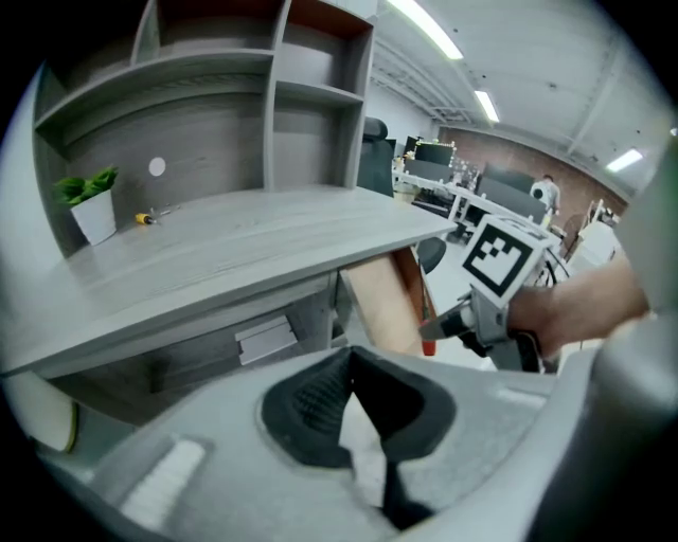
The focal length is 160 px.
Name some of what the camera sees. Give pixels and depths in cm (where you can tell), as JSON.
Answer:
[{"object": "potted plant", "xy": [91, 201]}, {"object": "red handle", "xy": [428, 344], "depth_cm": 21.1}]

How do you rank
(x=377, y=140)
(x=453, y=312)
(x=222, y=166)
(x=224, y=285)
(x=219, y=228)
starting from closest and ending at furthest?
(x=224, y=285)
(x=453, y=312)
(x=219, y=228)
(x=222, y=166)
(x=377, y=140)

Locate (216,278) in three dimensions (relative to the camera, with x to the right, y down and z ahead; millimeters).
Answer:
(-105, 9, 111)

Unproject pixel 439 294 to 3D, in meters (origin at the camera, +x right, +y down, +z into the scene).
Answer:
(0.761, 0.216, 1.174)

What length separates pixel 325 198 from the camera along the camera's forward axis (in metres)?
0.347

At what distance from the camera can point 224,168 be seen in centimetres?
33.9

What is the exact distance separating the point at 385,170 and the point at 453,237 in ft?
5.577

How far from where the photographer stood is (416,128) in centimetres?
305.5

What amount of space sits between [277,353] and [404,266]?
48.1cm

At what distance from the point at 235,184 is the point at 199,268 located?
1.327 feet

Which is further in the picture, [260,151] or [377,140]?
[377,140]

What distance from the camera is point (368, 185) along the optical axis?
2.946ft

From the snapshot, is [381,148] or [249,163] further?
[381,148]

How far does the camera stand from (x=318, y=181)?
1.719 feet

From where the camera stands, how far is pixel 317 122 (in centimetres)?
40.1

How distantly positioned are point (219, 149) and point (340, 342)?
0.620m

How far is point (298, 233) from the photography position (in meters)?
0.188

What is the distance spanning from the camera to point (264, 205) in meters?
0.270
